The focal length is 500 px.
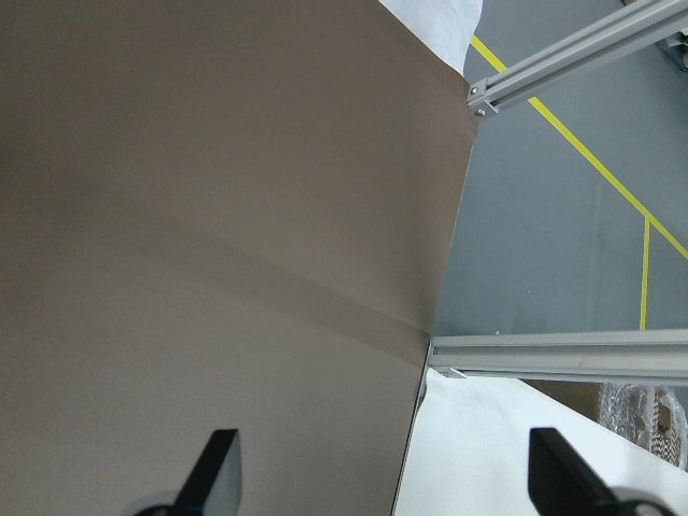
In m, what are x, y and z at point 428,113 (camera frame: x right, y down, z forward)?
(0.110, -0.189, 0.657)

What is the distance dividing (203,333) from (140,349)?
52 mm

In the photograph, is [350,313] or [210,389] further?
[350,313]

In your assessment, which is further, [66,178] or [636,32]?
[636,32]

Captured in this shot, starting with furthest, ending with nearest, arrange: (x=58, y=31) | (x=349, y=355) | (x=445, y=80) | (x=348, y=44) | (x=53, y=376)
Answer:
(x=445, y=80) > (x=348, y=44) > (x=349, y=355) > (x=58, y=31) > (x=53, y=376)

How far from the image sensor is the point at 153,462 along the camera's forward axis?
360mm

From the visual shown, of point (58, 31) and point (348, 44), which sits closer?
point (58, 31)

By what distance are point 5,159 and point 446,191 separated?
470 millimetres

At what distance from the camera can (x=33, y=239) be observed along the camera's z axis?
13.76 inches

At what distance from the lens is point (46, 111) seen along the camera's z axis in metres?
0.38

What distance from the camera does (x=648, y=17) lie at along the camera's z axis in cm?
51.9

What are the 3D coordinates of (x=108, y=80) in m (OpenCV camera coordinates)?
(-0.196, -0.146, 0.411)

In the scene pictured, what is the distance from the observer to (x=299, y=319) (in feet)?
1.54

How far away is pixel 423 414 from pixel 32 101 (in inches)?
18.25

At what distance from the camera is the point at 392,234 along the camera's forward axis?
56.6 centimetres

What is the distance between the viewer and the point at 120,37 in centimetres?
42.8

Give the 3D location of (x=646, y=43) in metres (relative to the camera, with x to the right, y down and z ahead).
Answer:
(0.331, -0.234, 0.544)

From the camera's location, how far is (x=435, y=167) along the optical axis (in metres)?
0.64

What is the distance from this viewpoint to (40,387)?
1.081 ft

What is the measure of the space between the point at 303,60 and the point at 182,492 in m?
0.52

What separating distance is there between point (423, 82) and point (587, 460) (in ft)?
1.93

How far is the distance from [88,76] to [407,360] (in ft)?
1.33

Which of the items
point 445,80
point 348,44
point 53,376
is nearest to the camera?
point 53,376
